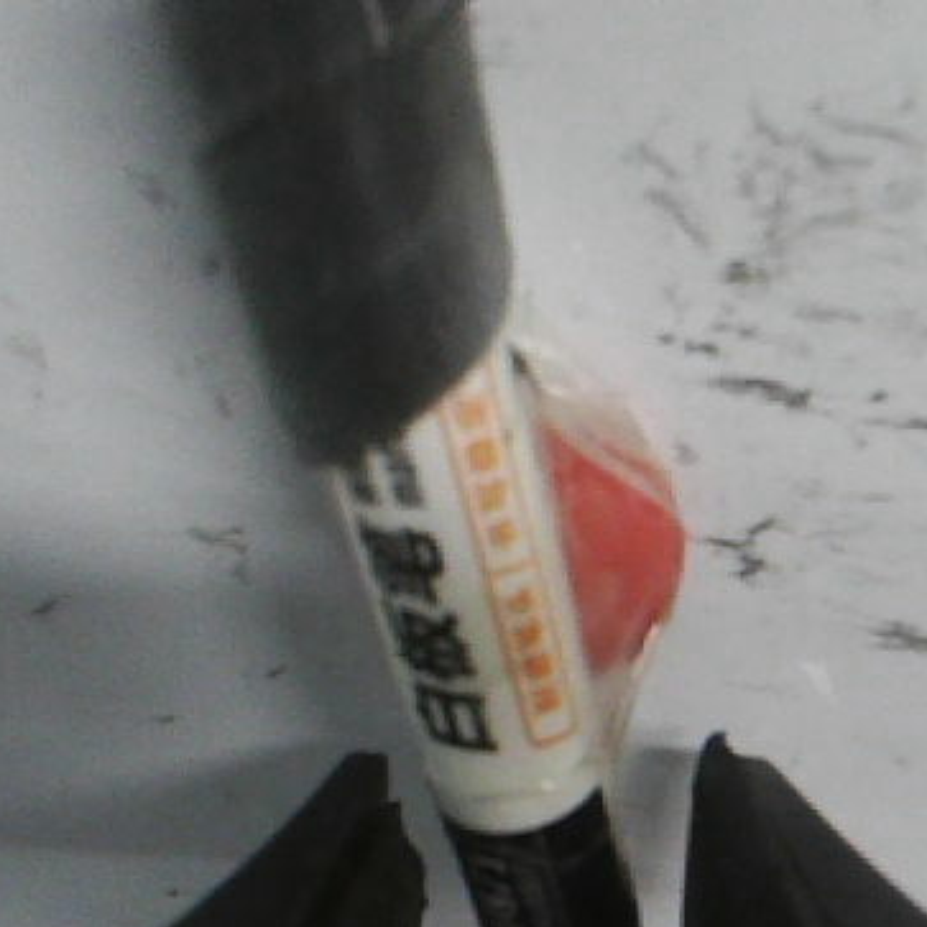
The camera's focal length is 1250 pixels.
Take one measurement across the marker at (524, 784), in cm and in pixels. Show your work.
Actual size ~ 1.3 cm
Endpoints: (441, 804), (600, 767)
Apparent size = sqrt((600 - 441)**2 + (804 - 767)**2) = 163 px
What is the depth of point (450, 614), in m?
0.091
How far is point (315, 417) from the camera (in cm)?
8.5
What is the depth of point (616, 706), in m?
0.108
